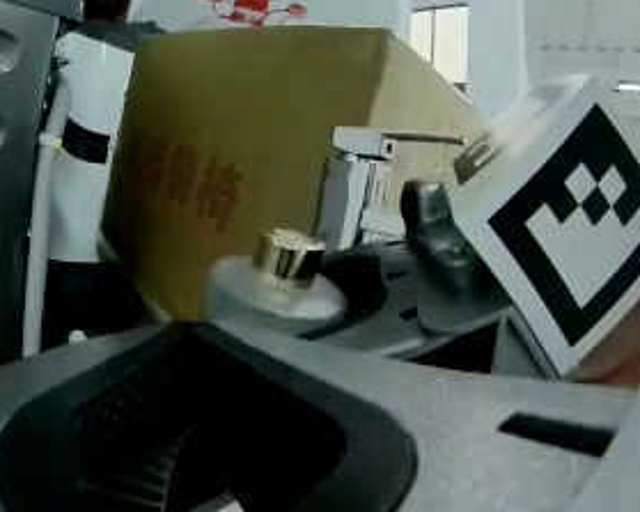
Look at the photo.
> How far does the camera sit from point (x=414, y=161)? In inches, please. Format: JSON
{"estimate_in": 17.4}
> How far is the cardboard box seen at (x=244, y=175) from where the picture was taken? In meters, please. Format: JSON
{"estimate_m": 0.422}
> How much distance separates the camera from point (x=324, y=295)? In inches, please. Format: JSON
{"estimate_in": 6.4}
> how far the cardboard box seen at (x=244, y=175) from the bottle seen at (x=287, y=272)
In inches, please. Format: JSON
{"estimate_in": 11.7}
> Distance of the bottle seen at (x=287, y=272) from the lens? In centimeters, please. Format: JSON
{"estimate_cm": 15.6}
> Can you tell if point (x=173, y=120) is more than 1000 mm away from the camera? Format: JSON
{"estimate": false}
